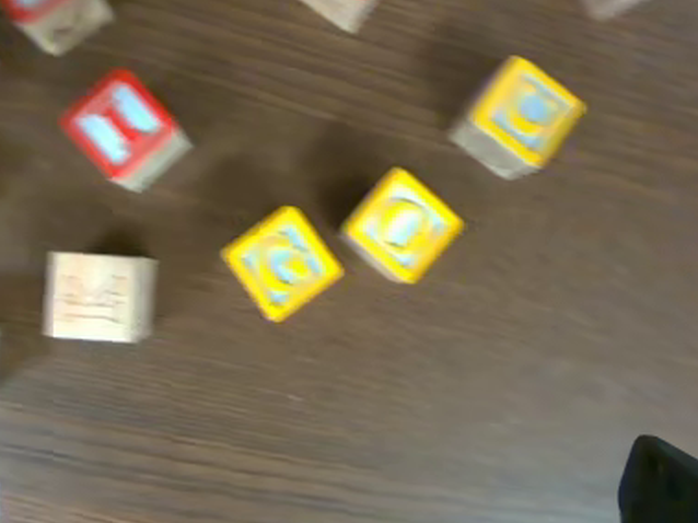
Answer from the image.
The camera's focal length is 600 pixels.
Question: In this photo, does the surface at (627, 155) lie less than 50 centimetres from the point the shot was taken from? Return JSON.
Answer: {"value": true}

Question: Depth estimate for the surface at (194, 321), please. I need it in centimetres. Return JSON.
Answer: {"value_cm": 23.7}

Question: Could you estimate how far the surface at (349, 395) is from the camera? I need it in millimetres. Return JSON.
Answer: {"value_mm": 244}

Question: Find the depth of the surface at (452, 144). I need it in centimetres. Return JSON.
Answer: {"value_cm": 25.1}

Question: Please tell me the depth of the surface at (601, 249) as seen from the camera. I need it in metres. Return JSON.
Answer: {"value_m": 0.258}

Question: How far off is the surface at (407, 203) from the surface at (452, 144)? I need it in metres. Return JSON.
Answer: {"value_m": 0.048}

